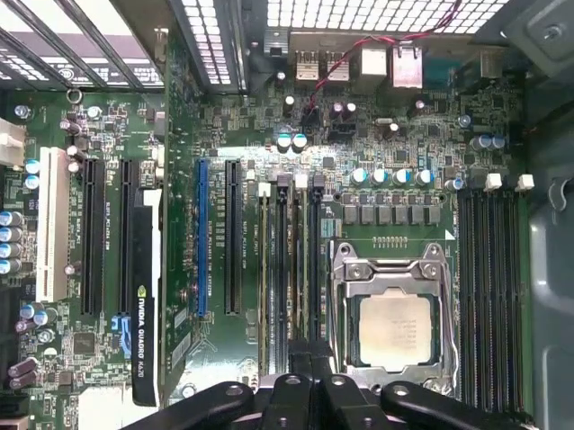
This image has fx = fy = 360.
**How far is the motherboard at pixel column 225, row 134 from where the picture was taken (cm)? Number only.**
21.8

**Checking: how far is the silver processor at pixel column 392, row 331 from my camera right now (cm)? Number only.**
20.9

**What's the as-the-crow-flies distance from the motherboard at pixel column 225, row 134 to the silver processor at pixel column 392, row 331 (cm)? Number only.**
15.5

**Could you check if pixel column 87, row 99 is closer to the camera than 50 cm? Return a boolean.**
True

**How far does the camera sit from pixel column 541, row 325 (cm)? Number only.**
21.6

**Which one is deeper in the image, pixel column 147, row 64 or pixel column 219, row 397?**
pixel column 147, row 64

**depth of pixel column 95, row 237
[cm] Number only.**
20.5

